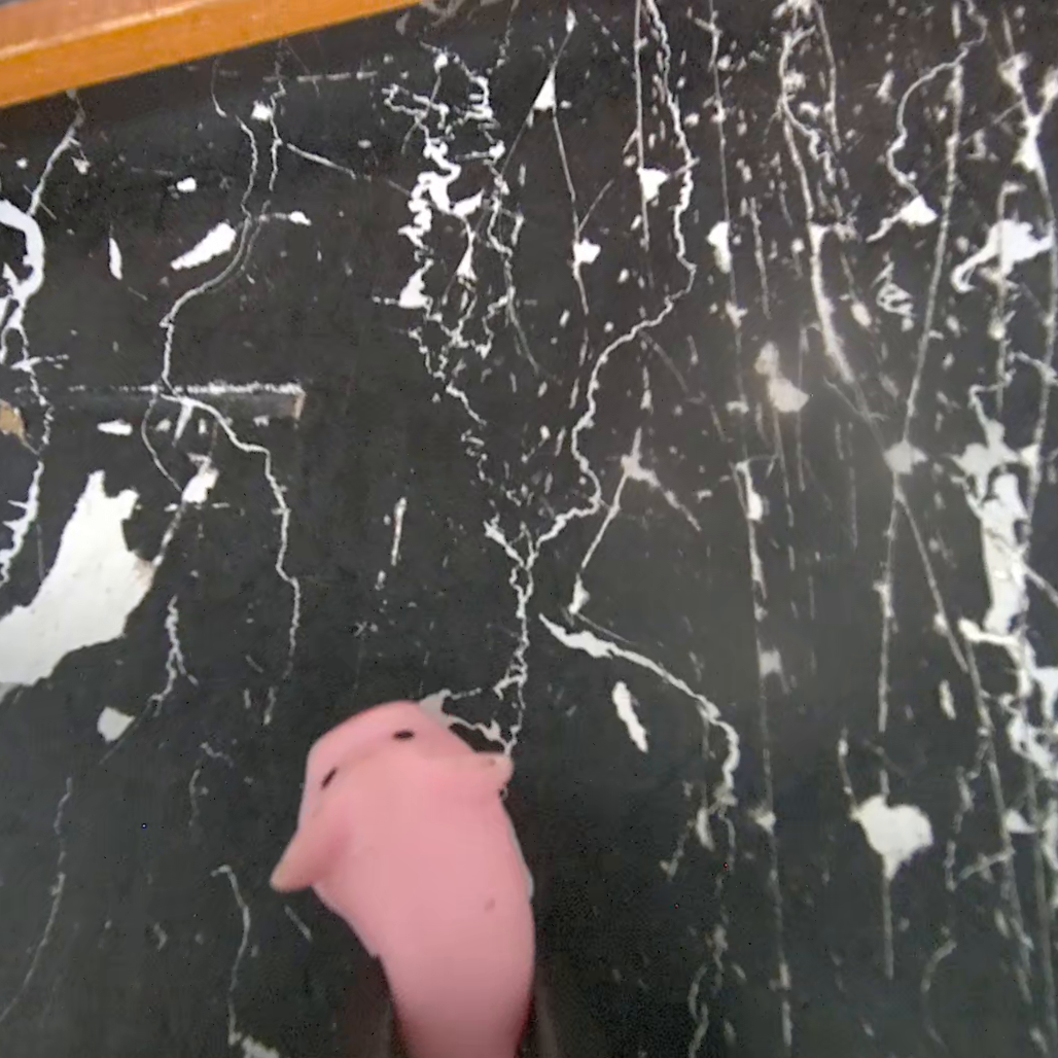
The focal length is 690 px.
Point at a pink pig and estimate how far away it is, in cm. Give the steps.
Location: (402, 849)
Edges: (322, 737), (529, 996)
Apparent span = √((529 - 322)² + (996 - 737)²) = 332 px
Physical span ≈ 4.3 cm
Distance = focal length · physical span / apparent span = 690 · 4.3 / 332 = 8.9 cm
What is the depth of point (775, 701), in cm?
11.5
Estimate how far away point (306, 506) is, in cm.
12.9
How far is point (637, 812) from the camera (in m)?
0.112
